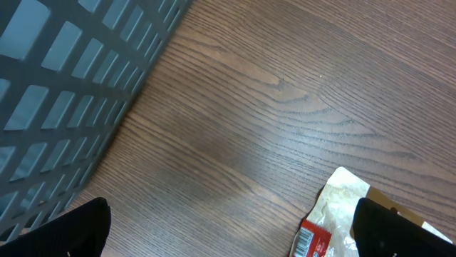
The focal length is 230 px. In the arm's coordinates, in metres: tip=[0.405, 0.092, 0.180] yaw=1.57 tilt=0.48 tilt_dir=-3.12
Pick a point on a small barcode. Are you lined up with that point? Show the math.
Small barcode: pixel (306, 235)
Spot straight below the gripper: (229, 161)
Error right in the picture ≈ 0.091 m
Error up in the picture ≈ -0.082 m
Picture right, in the arm's axes = (cos(yaw), sin(yaw)) = (cos(1.57), sin(1.57)) = (0.001, 1.000)
Picture up, in the arm's axes = (-sin(yaw), cos(yaw)) = (-1.000, 0.001)
Move = error right × picture right + error up × picture up = 0.091 × (0.001, 1.000) + (-0.082) × (-1.000, 0.001) = (0.082, 0.091) m
Target = tip + move = (0.405, 0.092) + (0.082, 0.091) = (0.487, 0.183) m
Distance to move = √(0.082² + 0.091²) = 0.122 m
Lined up (within 0.02 m)? 0.122 ≥ 0.02, so no
